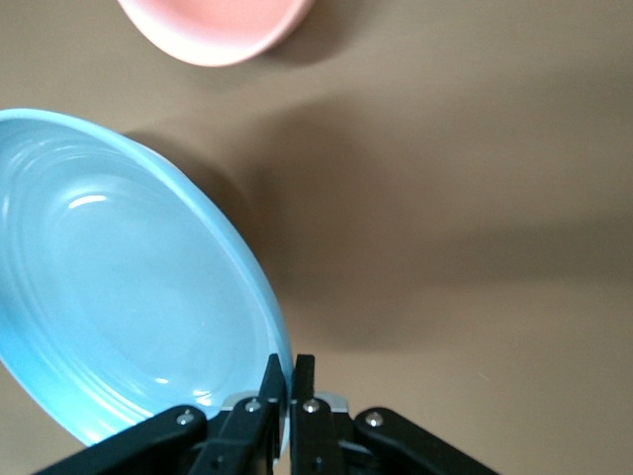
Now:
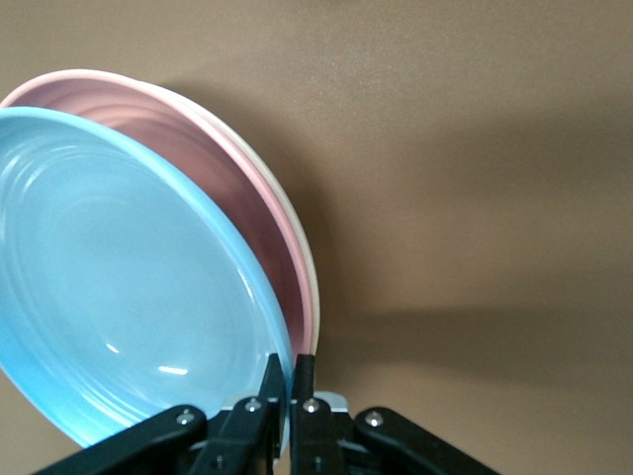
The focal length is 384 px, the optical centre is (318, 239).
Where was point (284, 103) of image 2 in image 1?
[196, 141]
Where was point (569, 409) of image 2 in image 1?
[363, 305]
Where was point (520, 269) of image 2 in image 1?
[326, 230]
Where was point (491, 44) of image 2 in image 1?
[291, 114]
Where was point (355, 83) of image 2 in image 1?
[231, 131]
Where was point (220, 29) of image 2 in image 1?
[157, 99]
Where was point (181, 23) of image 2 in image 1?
[135, 95]
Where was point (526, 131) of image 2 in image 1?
[315, 158]
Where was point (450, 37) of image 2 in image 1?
[272, 109]
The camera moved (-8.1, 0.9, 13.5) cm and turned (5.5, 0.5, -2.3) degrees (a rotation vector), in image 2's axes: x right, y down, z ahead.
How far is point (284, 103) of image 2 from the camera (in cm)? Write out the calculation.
Match in image 1: (196, 141)
Lens distortion: small
With the camera's turn undone = (196, 141) rotated by (-5.5, -0.5, 2.3) degrees = (198, 174)
Shift in x = 198 - 284 = -86 px
Pixels from centre = 198 - 318 = -120 px
Depth = (focal length * move right - pixels from centre * move ahead) / shift = (384 * (-8.1) - (-120) * 13.5) / (-86) = (-3110.4 - (-1620)) / (-86) = -1490.4 / (-86) = 17.3 cm
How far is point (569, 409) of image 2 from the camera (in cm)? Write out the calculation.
Match in image 1: (363, 305)
Lens distortion: small
With the camera's turn undone = (363, 305) rotated by (-5.5, -0.5, 2.3) degrees = (357, 345)
Shift in x = 357 - 569 = -212 px
Pixels from centre = 357 - 318 = 39 px
Depth = (focal length * move right - pixels from centre * move ahead) / shift = (384 * (-8.1) - 39 * 13.5) / (-212) = (-3110.4 - 526.5) / (-212) = -3636.9 / (-212) = 17.2 cm
